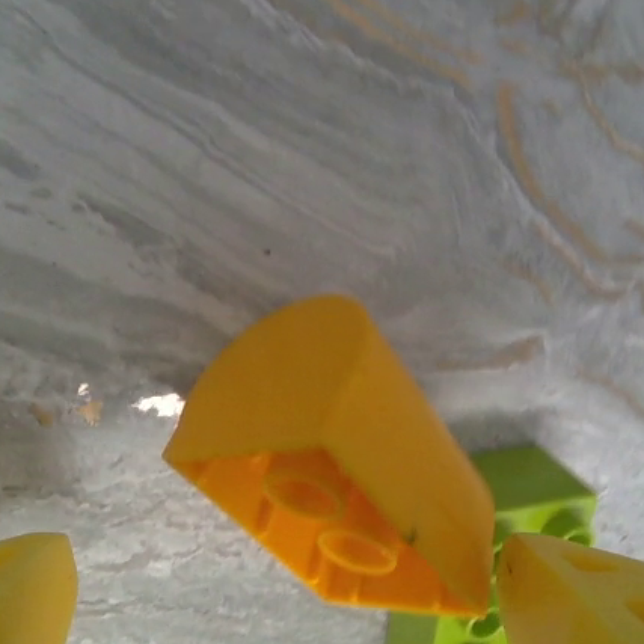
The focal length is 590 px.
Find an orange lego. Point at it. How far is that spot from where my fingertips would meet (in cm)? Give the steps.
Where the fingertips would meet: at (285, 565), depth ~ 9.3 cm
Orange lego: at (308, 433), depth ~ 7.3 cm
Ahead = object depth - fingertip depth = 7.3 - 9.3 = -2.0 cm
Right of the fingertips ~ 0.3 cm
Down from the fingertips ~ -2.4 cm
Total distance = sqrt(ahead**2 + right**2 + down**2) = sqrt((-2.0)**2 + 0.3**2 + (-2.4)**2) = 3.1 cm
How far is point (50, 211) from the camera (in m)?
0.086
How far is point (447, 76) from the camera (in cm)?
9.3
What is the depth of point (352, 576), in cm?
10.1
